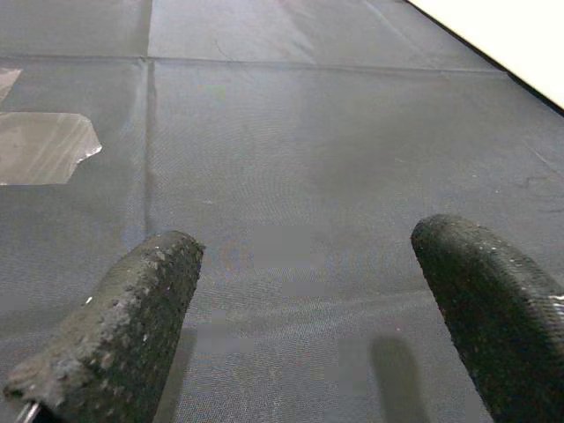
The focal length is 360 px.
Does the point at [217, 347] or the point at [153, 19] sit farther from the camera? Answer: point at [153, 19]
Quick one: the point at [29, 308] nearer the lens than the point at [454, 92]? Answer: yes
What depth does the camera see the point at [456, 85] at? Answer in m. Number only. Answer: 0.33
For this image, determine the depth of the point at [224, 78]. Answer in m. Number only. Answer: 0.28
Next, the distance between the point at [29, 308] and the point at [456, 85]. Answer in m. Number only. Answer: 0.35
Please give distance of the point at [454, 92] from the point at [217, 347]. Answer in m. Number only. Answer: 0.29
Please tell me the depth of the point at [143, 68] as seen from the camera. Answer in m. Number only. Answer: 0.28
